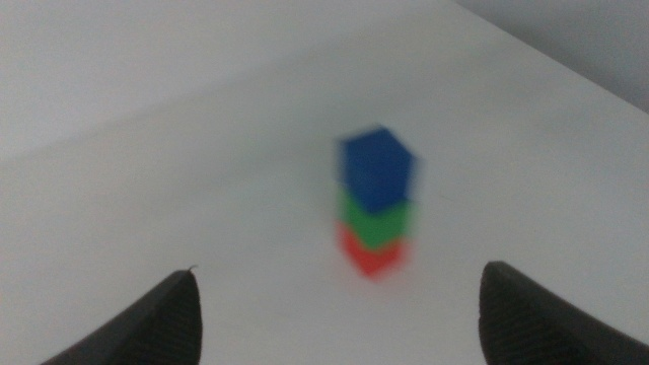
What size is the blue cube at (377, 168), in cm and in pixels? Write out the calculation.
True size ≈ 6.8 cm
Opposite edges: (364, 133), (391, 206)
Size in the image = √((391 − 364)² + (206 − 133)²) = 78 px
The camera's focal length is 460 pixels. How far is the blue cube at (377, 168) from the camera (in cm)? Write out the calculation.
Depth = focal length × true size ÷ size in the image = 460 × 6.8 ÷ 78 = 40.1 cm
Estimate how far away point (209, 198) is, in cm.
56.7
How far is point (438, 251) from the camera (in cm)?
50.9
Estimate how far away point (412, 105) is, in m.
0.70
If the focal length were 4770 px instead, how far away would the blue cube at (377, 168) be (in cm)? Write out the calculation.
Depth = focal length × true size ÷ size in the image = 4770 × 6.8 ÷ 78 = 415.8 cm
